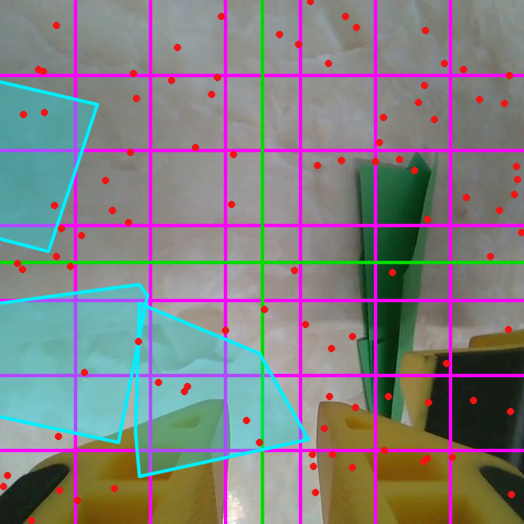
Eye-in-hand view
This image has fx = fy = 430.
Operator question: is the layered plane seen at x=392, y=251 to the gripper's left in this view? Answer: no
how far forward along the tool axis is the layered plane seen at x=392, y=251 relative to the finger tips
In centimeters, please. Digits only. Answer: 17.0
